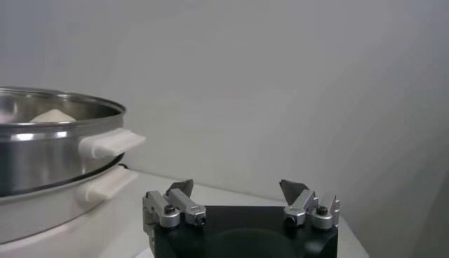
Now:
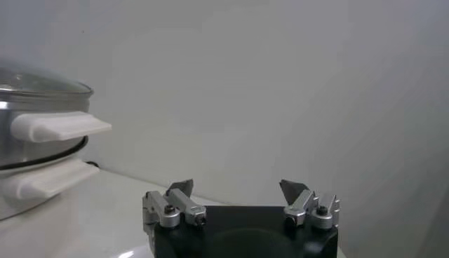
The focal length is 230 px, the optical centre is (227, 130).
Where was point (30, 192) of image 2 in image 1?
[95, 196]
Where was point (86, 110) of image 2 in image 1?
[123, 124]
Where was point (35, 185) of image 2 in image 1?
[97, 191]
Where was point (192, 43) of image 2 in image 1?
[203, 50]
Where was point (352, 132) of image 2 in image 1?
[356, 122]
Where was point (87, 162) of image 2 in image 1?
[117, 164]
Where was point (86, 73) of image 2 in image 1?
[109, 84]
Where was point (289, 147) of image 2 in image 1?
[298, 140]
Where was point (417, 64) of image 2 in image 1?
[416, 55]
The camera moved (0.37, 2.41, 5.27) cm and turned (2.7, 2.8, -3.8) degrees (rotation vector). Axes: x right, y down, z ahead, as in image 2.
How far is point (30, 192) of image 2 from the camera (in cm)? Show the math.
Same point in image 1: (95, 196)
Lens distortion: small
With the camera's turn undone = (95, 196) rotated by (-2.7, -2.8, 3.8) degrees = (73, 200)
Shift in x = 73 - 30 = 43 px
Pixels from centre = 73 - 227 = -154 px
Depth = (focal length * move right - pixels from centre * move ahead) / shift = (230 * 0.37 - (-154) * 5.27) / 43 = (85.1 - (-811.58)) / 43 = 896.68 / 43 = 20.9 cm
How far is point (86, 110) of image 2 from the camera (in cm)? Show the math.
Same point in image 1: (123, 124)
Lens distortion: small
With the camera's turn undone = (123, 124) rotated by (-2.7, -2.8, 3.8) degrees = (110, 127)
Shift in x = 110 - 86 = 24 px
Pixels from centre = 110 - 227 = -117 px
Depth = (focal length * move right - pixels from centre * move ahead) / shift = (230 * 0.37 - (-117) * 5.27) / 24 = (85.1 - (-616.59)) / 24 = 701.69 / 24 = 29.2 cm
